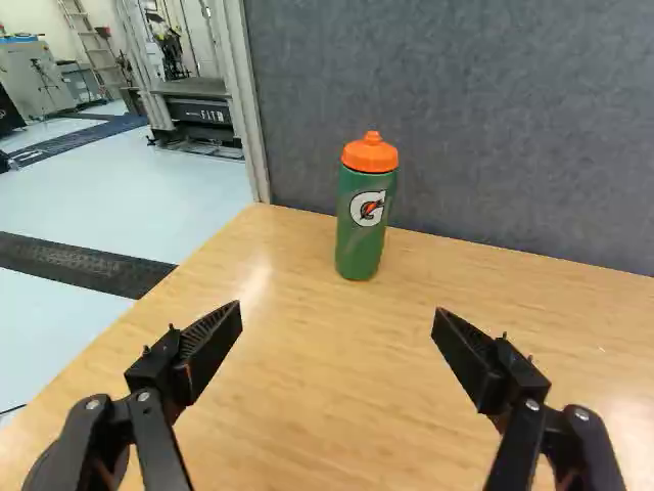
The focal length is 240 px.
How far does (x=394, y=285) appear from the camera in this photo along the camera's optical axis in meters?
0.40

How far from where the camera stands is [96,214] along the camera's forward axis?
71.49 inches

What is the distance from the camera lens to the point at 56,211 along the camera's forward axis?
1.84 m

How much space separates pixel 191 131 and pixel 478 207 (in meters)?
3.14

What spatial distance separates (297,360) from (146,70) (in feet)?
10.86

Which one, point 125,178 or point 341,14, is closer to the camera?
point 341,14

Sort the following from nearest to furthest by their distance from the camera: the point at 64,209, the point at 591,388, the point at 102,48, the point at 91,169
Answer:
the point at 591,388 → the point at 64,209 → the point at 91,169 → the point at 102,48

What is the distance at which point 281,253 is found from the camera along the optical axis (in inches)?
17.98

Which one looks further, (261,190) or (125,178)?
(125,178)

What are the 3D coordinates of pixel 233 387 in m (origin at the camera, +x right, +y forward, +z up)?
(-0.118, 0.279, -0.152)

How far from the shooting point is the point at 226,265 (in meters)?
0.43

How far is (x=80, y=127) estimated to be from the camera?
11.713 ft

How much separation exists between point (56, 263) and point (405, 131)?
205.7 centimetres

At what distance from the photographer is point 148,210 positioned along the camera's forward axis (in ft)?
6.15

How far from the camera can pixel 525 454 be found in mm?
84

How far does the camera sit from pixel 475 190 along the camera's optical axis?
1.513ft

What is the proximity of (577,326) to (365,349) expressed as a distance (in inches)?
12.66

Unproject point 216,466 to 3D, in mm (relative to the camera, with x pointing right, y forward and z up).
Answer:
(-113, 226, -200)

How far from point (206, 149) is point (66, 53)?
4.12 meters

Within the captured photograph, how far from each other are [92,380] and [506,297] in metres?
0.58

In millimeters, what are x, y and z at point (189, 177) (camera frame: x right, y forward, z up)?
(-1399, 2322, 743)

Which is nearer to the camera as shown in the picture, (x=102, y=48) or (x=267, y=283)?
(x=267, y=283)

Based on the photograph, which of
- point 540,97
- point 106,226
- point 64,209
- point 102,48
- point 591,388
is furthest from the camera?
point 102,48
